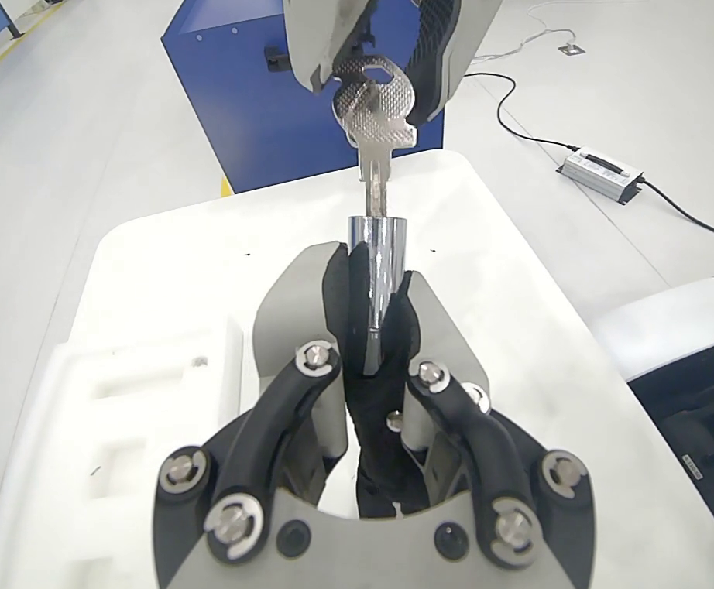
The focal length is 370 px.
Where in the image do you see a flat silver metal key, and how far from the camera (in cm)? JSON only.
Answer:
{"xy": [373, 107], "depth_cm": 10.8}

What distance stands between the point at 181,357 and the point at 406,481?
0.34 meters

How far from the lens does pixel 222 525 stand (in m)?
0.06

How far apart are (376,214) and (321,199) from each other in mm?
477

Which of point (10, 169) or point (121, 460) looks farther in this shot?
point (10, 169)

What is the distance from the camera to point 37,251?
1.53 metres

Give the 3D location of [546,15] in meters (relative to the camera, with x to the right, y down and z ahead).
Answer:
(1.324, -1.959, 2.377)

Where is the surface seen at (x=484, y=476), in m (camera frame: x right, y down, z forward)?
(0.022, 0.032, 0.064)

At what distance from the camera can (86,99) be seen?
7.889 feet

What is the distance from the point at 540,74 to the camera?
1.90m

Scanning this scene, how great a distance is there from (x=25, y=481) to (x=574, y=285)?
1.27 meters

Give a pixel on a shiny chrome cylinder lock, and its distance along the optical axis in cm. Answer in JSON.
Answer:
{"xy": [378, 245], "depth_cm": 11.0}

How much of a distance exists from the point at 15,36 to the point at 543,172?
5580mm

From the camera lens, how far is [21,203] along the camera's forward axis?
1.77 m

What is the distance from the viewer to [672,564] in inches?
10.19

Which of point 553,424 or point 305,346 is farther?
point 553,424

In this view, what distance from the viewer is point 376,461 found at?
115mm

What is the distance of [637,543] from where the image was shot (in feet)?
0.89

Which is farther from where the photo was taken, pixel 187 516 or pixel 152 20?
pixel 152 20
